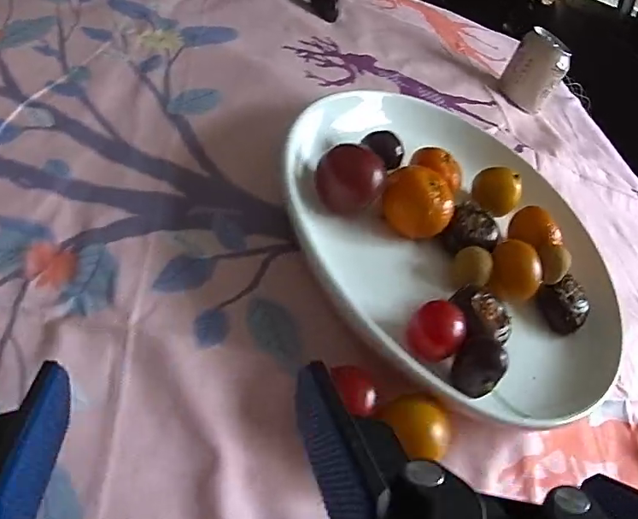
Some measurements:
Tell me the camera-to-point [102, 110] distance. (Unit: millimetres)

Looks like 297mm.

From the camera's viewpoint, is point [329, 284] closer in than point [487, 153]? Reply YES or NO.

YES

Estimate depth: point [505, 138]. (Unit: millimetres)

I'd say 477mm.

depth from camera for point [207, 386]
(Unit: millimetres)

211mm, roughly.

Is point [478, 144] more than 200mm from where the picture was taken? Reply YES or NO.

YES

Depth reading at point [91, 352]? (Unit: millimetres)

That's 198mm.

